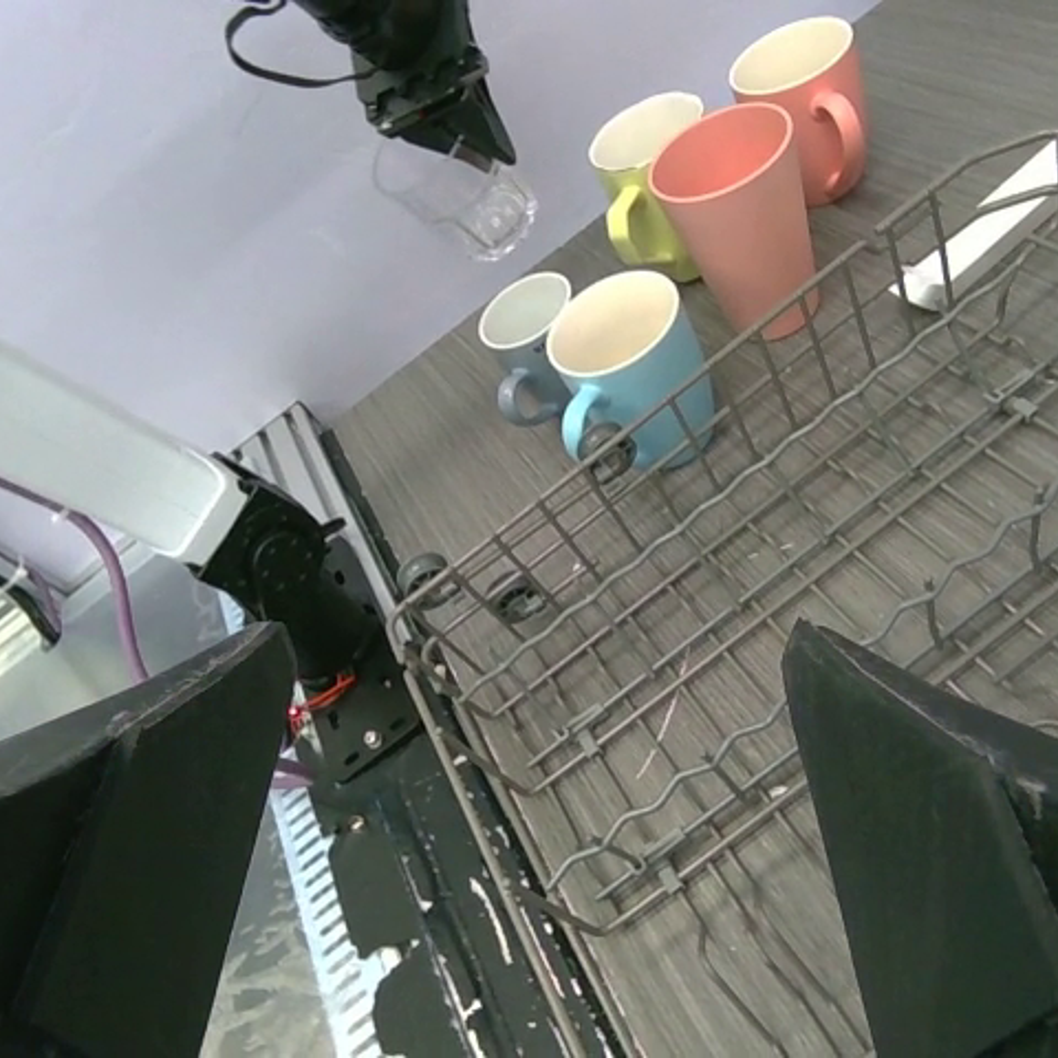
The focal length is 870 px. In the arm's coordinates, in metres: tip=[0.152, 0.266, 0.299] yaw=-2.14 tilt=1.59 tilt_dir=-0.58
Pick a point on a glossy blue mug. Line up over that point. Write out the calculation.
Glossy blue mug: pixel (655, 351)
Where the gripper would land: (849, 1007)
Gap right in the image ≈ -0.015 m
Gap up in the image ≈ 0.299 m
Image right, in the arm's axes = (cos(yaw), sin(yaw)) = (cos(-2.14), sin(-2.14)) = (-0.539, -0.842)
Image up, in the arm's axes = (-sin(yaw), cos(yaw)) = (0.842, -0.539)
Move = gap right · image right + gap up · image up = -0.015 · (-0.539, -0.842) + 0.299 · (0.842, -0.539) = (0.260, -0.149) m
Target = tip + move = (0.152, 0.266) + (0.260, -0.149) = (0.412, 0.117) m
Distance to move = √(0.260² + (-0.149)²) = 0.300 m
Lined up before moving (within 0.02 m)? 0.300 ≥ 0.02, so no
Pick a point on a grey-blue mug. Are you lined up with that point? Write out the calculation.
Grey-blue mug: pixel (532, 395)
Where the gripper would land: (849, 1007)
Gap right in the image ≈ -0.112 m
Gap up in the image ≈ 0.365 m
Image right, in the arm's axes = (cos(yaw), sin(yaw)) = (cos(-2.14), sin(-2.14)) = (-0.539, -0.842)
Image up, in the arm's axes = (-sin(yaw), cos(yaw)) = (0.842, -0.539)
Move = gap right · image right + gap up · image up = -0.112 · (-0.539, -0.842) + 0.365 · (0.842, -0.539) = (0.368, -0.102) m
Target = tip + move = (0.152, 0.266) + (0.368, -0.102) = (0.520, 0.164) m
Distance to move = √(0.368² + (-0.102)²) = 0.382 m
Lined up (within 0.02 m)? 0.382 ≥ 0.02, so no
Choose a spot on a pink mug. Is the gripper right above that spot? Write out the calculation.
Pink mug: pixel (752, 230)
Where the gripper would land: (849, 1007)
Gap right in the image ≈ 0.052 m (as if seen from straight overhead; perspective puts the point's pixel left of the landing spot)
Gap up in the image ≈ 0.377 m
Image right, in the arm's axes = (cos(yaw), sin(yaw)) = (cos(-2.14), sin(-2.14)) = (-0.539, -0.842)
Image up, in the arm's axes = (-sin(yaw), cos(yaw)) = (0.842, -0.539)
Move = gap right · image right + gap up · image up = 0.052 · (-0.539, -0.842) + 0.377 · (0.842, -0.539) = (0.289, -0.247) m
Target = tip + move = (0.152, 0.266) + (0.289, -0.247) = (0.441, 0.019) m
Distance to move = √(0.289² + (-0.247)²) = 0.380 m
Lined up (within 0.02 m)? 0.380 ≥ 0.02, so no
